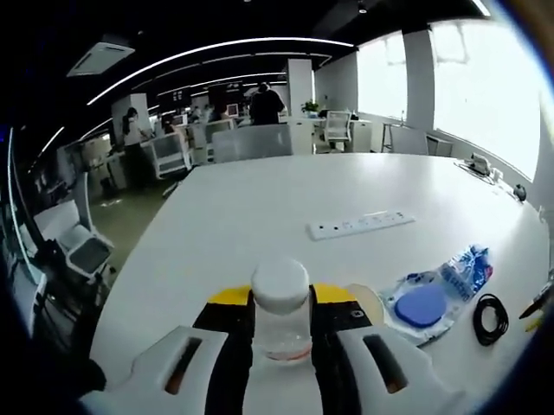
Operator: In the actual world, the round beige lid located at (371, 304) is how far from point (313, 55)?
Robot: Approx. 241.1 inches
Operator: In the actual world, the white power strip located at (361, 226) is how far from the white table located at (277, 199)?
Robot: Approx. 9.5 inches
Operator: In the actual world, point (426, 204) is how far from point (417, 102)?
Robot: Approx. 109.2 inches
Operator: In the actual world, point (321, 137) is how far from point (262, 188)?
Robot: Approx. 116.7 inches
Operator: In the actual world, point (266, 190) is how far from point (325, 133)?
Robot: Approx. 109.9 inches
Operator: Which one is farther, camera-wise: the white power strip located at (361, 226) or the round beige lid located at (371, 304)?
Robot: The white power strip
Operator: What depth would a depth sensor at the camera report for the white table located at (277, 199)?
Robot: Approx. 20.4 inches
